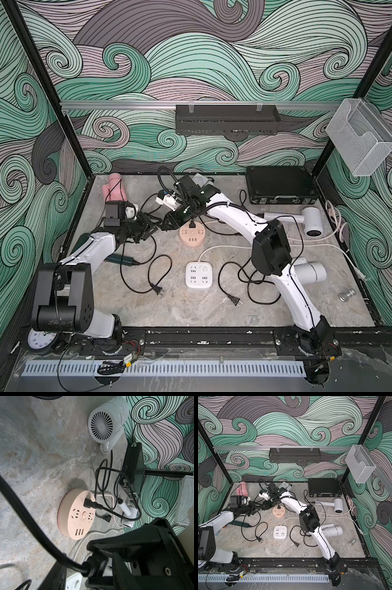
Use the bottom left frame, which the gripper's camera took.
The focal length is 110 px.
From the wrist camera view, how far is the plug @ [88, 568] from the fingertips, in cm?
Looks like 0.8 centimetres.
